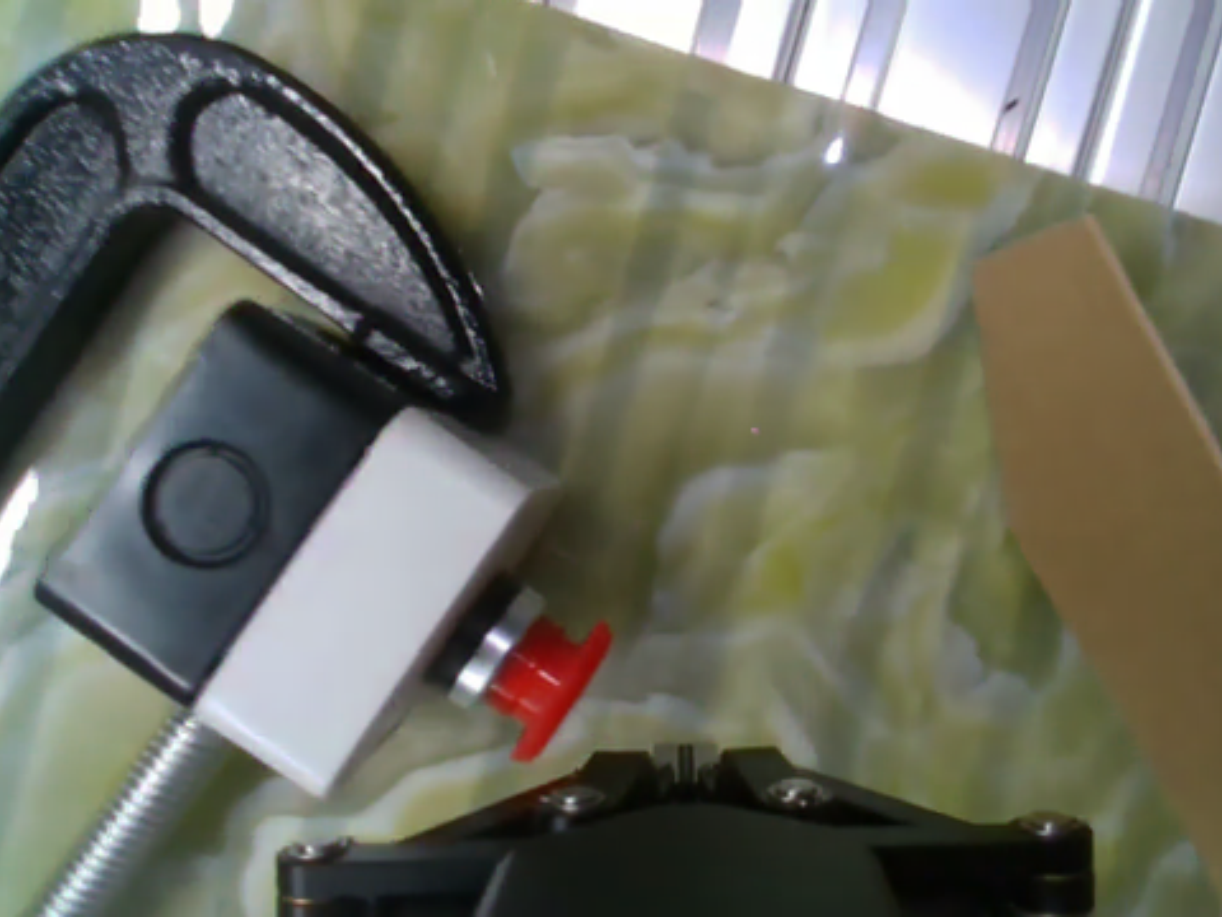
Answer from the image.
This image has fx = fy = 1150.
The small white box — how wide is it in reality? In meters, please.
0.033 meters.
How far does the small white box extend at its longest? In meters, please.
0.074 meters.
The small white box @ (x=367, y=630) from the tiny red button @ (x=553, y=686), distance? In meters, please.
0.043 meters.
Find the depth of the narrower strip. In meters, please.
0.230 meters.
